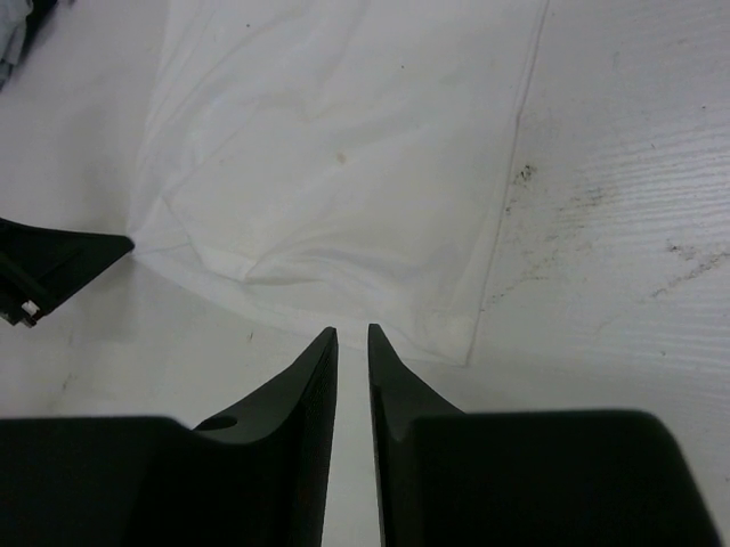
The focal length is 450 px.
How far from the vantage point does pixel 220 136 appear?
1.077 ft

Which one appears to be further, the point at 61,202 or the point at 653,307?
the point at 61,202

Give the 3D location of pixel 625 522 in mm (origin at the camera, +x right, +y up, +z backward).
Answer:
(17, -16, -29)

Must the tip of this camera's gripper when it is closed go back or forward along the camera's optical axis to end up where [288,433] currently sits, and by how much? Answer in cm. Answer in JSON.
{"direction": "back", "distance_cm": 8.1}

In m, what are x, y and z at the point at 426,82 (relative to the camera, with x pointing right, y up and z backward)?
(0.031, 0.104, -0.238)

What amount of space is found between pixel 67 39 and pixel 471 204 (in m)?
0.51

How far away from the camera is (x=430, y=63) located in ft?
0.78

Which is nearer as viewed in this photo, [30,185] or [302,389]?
[302,389]

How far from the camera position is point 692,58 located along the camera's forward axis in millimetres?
174

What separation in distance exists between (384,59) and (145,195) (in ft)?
0.80

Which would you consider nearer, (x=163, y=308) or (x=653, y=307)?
(x=653, y=307)

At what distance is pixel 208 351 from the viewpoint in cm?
32.5

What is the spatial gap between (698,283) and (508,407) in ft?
0.30

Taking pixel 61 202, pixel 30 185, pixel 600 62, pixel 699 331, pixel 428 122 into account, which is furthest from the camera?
pixel 30 185

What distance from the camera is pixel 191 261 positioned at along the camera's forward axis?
34.1 cm

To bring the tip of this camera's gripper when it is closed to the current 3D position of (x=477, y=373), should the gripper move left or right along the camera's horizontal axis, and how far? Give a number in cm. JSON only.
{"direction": "right", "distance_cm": 5.8}

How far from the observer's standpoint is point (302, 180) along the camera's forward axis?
282 mm

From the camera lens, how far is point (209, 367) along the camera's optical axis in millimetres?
323

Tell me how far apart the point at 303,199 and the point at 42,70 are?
452mm

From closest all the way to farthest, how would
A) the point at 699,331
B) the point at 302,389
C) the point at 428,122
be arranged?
the point at 302,389
the point at 699,331
the point at 428,122

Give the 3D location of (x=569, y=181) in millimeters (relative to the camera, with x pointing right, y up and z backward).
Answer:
(89, 42, -197)

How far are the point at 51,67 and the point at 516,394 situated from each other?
0.59 meters

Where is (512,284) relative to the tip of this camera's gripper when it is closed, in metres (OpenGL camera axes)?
(0.073, 0.016, -0.059)

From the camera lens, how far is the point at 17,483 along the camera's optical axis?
3.1 cm

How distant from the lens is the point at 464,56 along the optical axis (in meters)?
0.23

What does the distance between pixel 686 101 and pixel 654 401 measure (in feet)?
0.39

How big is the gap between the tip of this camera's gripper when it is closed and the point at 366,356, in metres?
0.10
